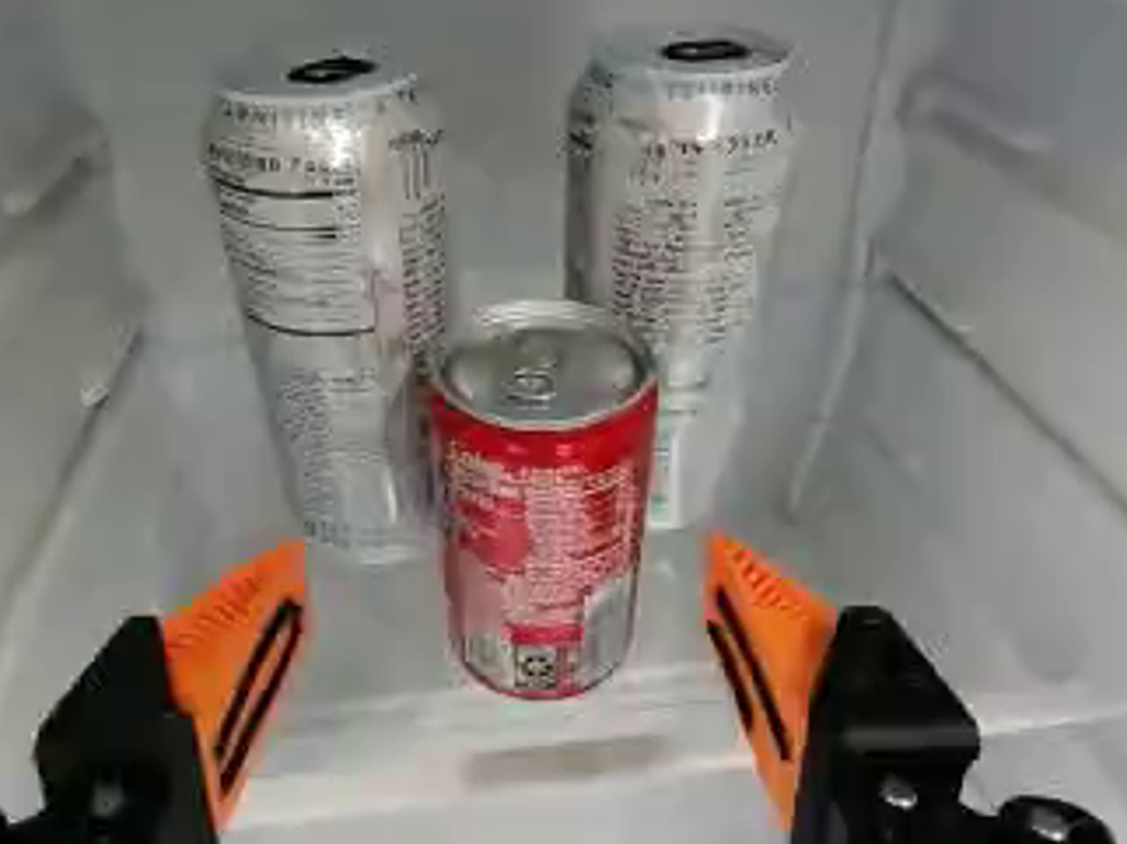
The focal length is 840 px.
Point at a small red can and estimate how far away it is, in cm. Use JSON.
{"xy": [547, 390], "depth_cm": 19.6}
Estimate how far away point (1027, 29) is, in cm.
32.1
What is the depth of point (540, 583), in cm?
20.5
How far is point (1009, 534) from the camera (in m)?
0.349
